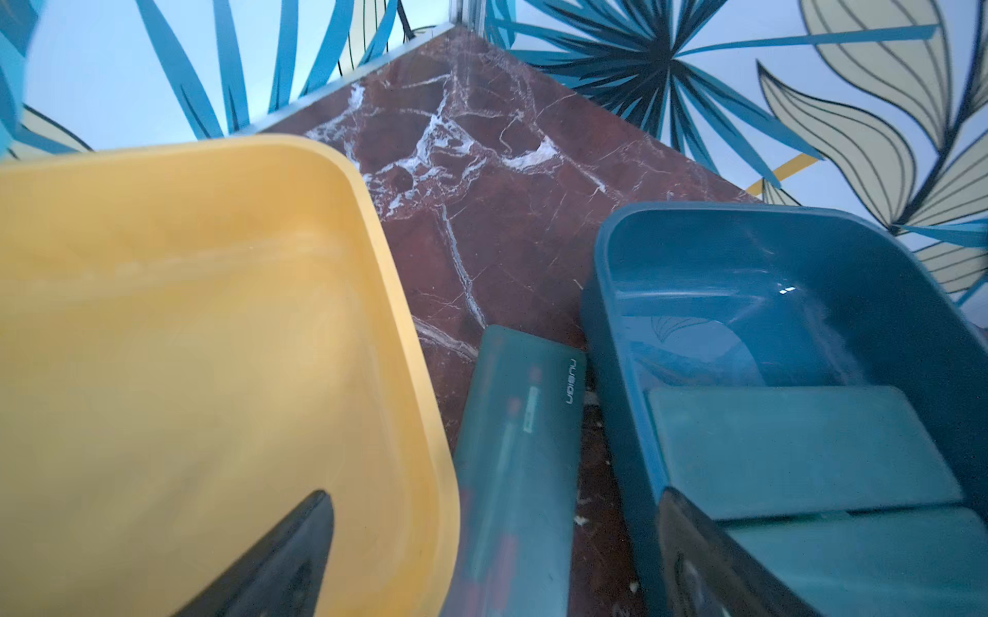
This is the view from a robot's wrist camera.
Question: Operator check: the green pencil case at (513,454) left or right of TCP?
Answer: right

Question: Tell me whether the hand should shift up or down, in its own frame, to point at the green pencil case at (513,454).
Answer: down

